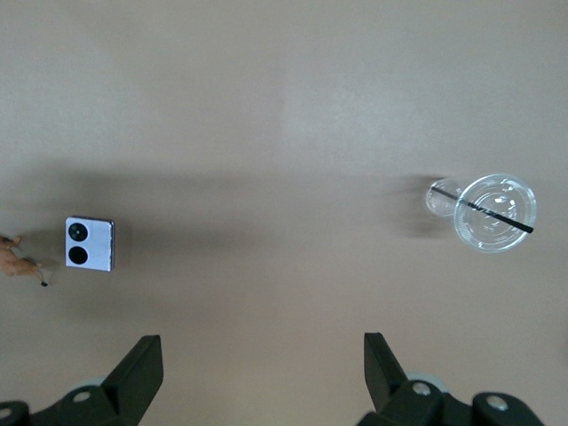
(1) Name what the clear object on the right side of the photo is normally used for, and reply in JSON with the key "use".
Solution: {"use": "holding drinks"}
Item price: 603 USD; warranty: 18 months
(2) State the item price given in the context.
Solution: 603 USD
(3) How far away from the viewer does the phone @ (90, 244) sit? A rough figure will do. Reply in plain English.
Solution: Close to 56 cm.
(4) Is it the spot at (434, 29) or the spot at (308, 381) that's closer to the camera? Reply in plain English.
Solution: The spot at (434, 29) is nearer.
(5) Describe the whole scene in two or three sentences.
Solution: The view looks down on a smooth, beige surface with soft shadows across it. A small pale phone with two dark round lenses lies on the left beside a partly visible brown figure, and a clear glass with a thin dark stick in it is on the right. Two black gripper fingers come in from the bottom edge.
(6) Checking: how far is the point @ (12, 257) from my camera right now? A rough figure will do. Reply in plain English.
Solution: Somewhere near 54 cm.
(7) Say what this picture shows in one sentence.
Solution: A gripper's two dark fingers reach over a plain beige surface holding a pale phone, a clear glass with a dark stick in it, and a brown figure partly cut off at the left edge.
